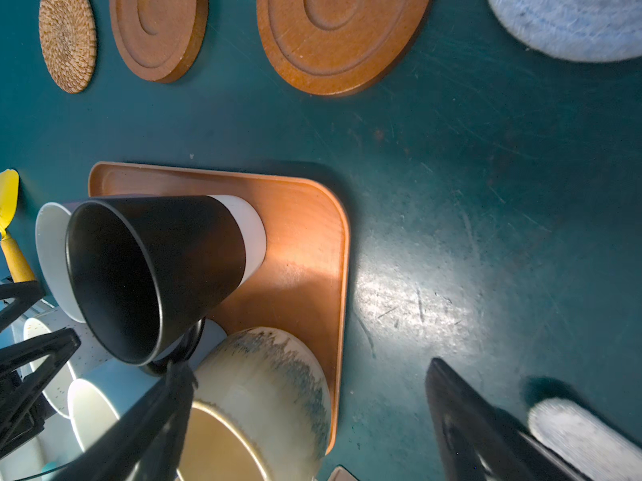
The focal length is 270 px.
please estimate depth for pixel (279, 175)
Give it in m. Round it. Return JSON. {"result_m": 0.20}
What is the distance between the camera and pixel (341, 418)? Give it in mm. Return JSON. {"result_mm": 231}
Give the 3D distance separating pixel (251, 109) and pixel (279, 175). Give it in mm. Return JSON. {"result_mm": 52}
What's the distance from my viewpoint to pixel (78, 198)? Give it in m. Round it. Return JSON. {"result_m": 0.32}
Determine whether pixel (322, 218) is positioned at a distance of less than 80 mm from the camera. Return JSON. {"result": false}
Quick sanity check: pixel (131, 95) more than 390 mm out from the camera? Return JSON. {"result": false}
